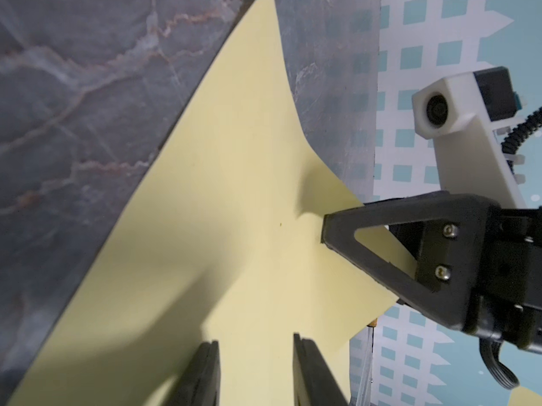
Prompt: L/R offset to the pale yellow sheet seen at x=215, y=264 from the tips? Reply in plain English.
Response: 12 mm left, approximately.

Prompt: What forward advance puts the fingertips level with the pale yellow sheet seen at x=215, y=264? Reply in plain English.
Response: 16 mm ahead.

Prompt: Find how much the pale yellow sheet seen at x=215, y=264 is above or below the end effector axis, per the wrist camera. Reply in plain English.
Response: 25 mm up relative to the gripper axis.

